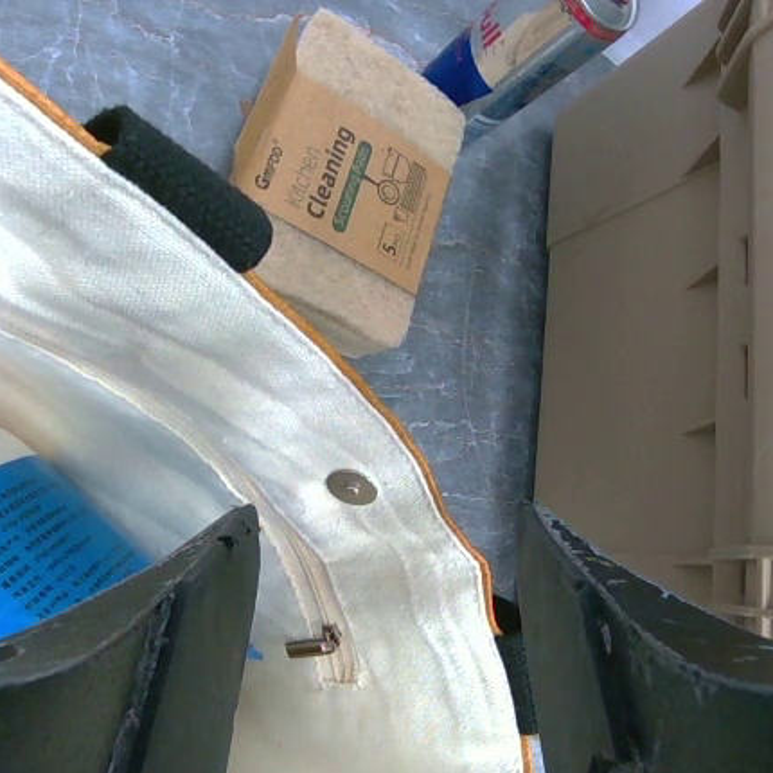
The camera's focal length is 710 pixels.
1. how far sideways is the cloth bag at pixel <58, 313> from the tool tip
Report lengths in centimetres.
left by 6.9 centimetres
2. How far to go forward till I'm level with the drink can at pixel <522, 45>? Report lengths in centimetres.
approx. 30.1 centimetres
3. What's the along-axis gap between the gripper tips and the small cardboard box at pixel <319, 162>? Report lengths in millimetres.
approx. 229 millimetres
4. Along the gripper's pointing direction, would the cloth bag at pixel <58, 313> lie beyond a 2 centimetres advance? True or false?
true
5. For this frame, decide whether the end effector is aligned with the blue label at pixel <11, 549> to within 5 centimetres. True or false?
false
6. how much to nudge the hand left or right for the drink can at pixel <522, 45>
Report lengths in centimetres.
right by 6.8 centimetres
